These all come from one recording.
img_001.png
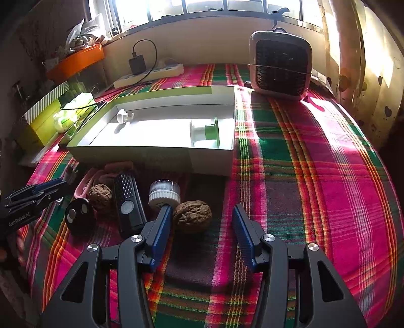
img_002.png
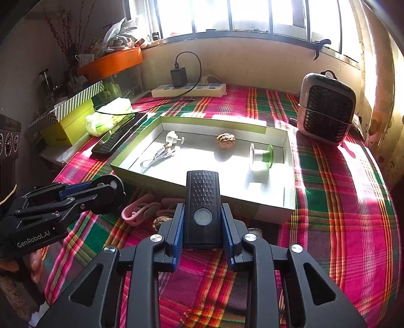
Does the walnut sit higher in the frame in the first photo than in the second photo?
no

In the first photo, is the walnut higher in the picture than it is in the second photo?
no

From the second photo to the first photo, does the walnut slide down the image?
yes

